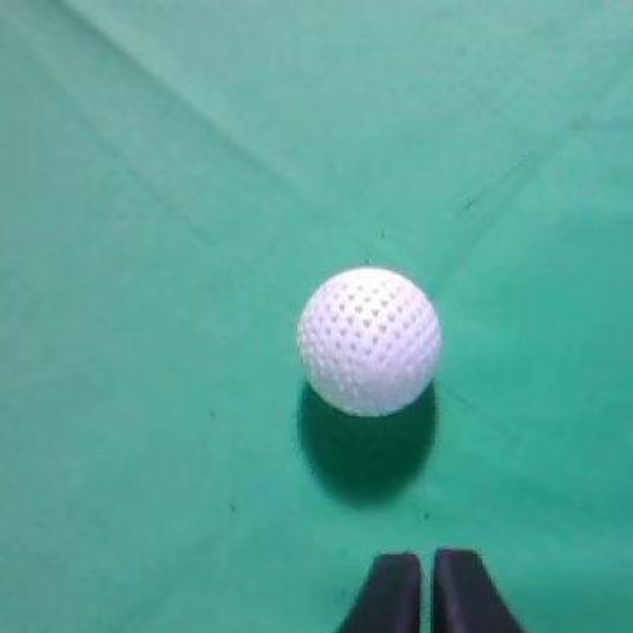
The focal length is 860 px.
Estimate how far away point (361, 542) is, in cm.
24.7
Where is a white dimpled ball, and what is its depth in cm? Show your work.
Location: (368, 336)
Endpoints: (369, 268), (369, 415)
Size in pixels = 415 − 268 = 147 px
Physical size ≈ 4.0 cm
Depth = focal length × physical size ÷ size in pixels = 860 × 4.0 ÷ 147 = 23.4 cm
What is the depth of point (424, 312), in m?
0.226
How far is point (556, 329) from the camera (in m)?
0.264
